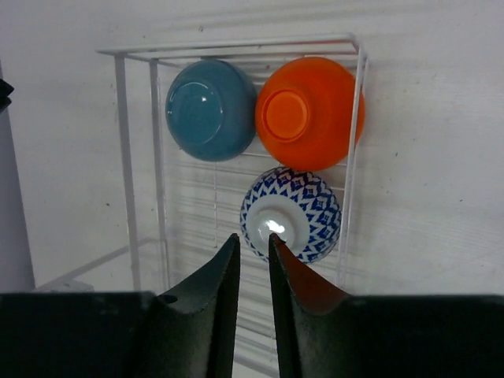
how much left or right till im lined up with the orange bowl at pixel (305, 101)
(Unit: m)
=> It comes to 0.041 m to the right.
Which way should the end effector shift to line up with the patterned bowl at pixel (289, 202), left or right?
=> From what I can see, right.
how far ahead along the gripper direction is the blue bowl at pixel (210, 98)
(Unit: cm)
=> The blue bowl at pixel (210, 98): 19.6 cm.
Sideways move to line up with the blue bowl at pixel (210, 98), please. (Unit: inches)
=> That's 1.9 in to the left.
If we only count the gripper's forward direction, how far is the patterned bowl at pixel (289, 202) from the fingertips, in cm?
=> The patterned bowl at pixel (289, 202) is 10.6 cm ahead.
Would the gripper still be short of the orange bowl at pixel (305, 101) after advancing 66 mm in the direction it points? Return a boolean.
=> True
